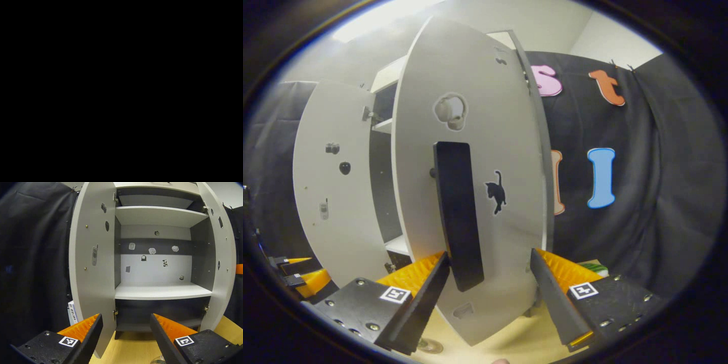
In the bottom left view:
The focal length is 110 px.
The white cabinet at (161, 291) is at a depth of 47 centimeters.
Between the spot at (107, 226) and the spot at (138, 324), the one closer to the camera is the spot at (107, 226).
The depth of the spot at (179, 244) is 59 centimeters.
